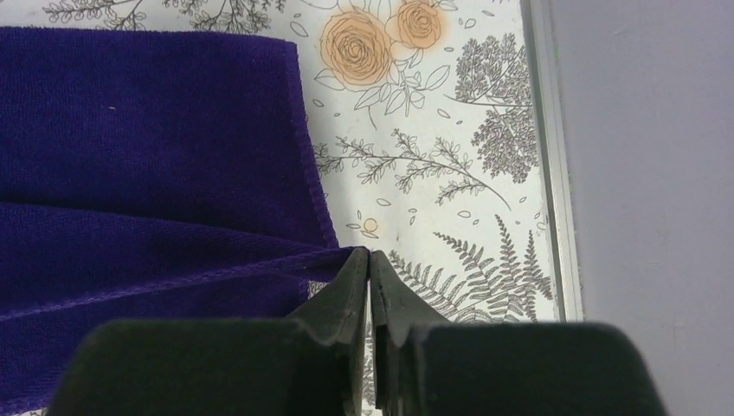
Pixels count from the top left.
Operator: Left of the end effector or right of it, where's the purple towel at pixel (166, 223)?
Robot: Pretty sure it's left.
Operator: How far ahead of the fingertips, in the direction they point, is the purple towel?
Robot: That'd be 15 mm.
